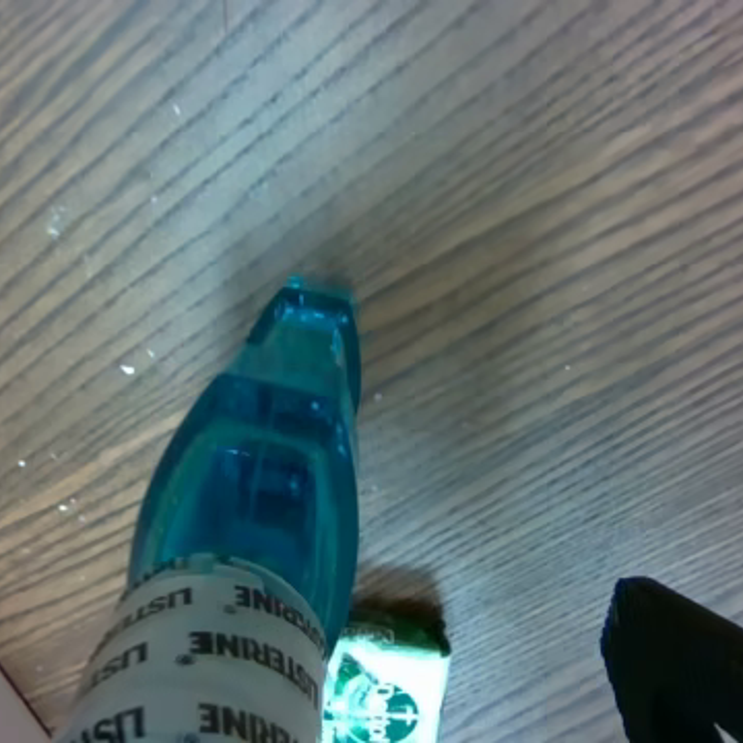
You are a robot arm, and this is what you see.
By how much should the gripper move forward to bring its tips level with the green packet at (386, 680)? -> It's 95 mm.
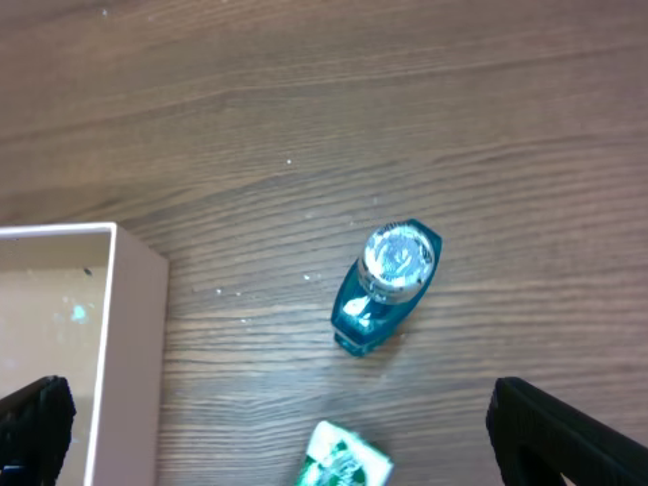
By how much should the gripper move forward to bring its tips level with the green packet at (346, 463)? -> It's 135 mm.
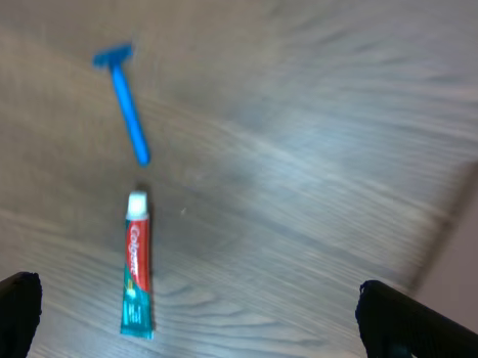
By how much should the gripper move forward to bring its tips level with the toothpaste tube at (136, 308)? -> It's 162 mm.
